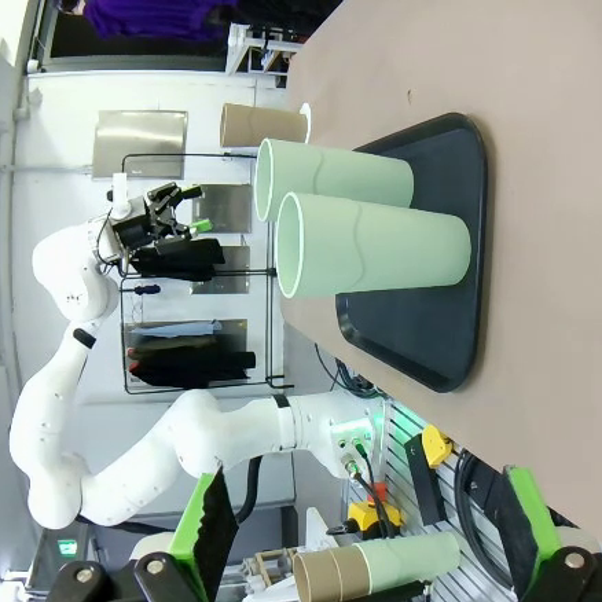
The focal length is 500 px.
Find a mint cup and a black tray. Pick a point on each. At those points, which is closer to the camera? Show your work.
Mint cup: at (289, 165), depth ≈ 45.2 cm
Black tray: at (421, 330), depth ≈ 52.1 cm
Comparison: 45.2 < 52.1
Closer: mint cup
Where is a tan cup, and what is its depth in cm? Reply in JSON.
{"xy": [246, 124], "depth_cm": 82.8}
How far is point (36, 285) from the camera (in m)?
3.519
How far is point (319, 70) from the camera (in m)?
0.803
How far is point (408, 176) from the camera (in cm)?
51.6
